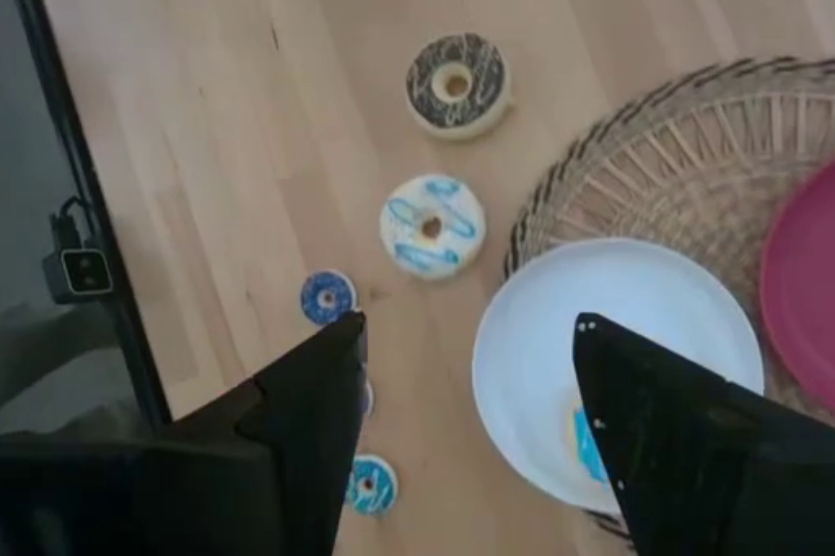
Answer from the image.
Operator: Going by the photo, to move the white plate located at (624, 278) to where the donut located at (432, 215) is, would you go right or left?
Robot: left
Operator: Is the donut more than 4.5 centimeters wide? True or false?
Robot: true
